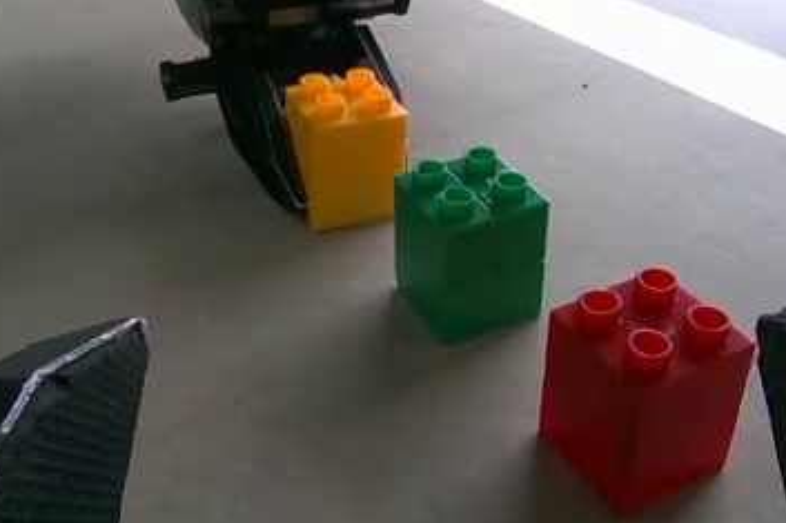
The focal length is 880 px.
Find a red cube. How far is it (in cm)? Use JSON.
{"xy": [644, 386], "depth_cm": 17.1}
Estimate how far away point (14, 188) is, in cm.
30.1
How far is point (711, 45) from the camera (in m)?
0.385
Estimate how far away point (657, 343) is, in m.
0.176
